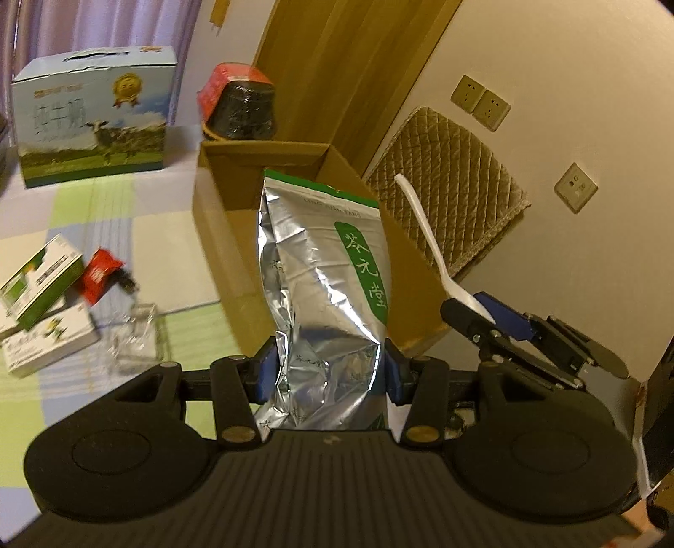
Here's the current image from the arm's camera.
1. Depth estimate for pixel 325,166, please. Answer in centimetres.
around 49.9 centimetres
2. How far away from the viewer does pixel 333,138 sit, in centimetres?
around 87.3 centimetres
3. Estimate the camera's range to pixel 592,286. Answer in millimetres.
around 553 millimetres
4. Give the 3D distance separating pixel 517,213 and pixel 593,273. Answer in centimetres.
around 24.5 centimetres
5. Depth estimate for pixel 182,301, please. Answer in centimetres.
around 36.1 centimetres
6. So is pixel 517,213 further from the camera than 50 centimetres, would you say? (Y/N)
Y
